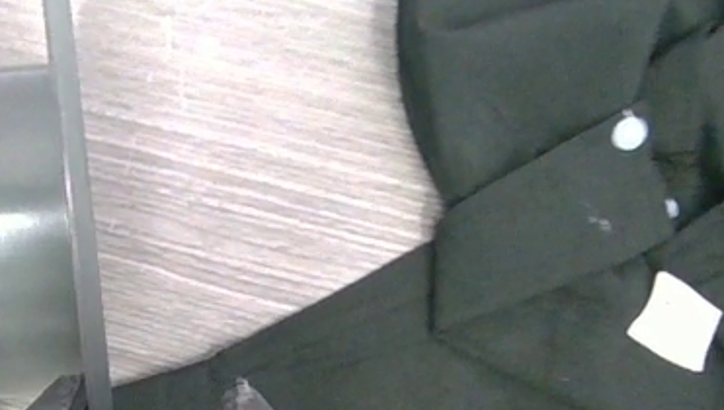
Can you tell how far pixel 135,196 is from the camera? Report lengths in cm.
Pixel 135,196 sits about 31 centimeters away.
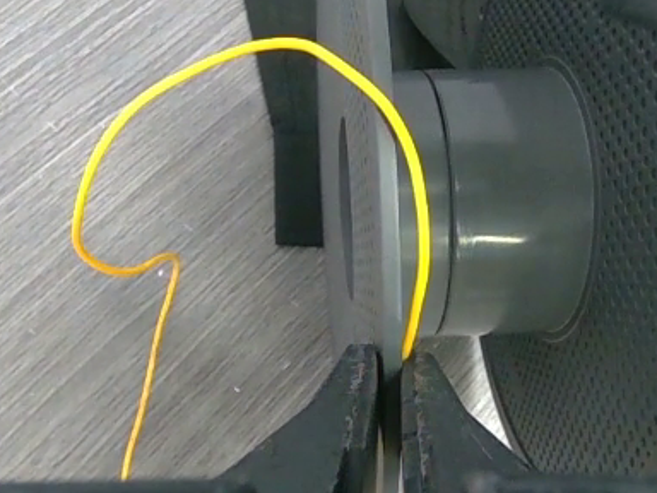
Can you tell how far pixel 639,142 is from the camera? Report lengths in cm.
Pixel 639,142 sits about 16 centimeters away.
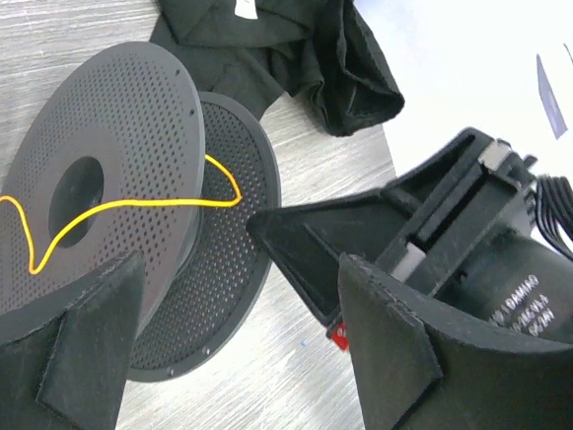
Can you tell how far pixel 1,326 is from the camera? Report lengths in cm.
Pixel 1,326 sits about 8 centimeters away.
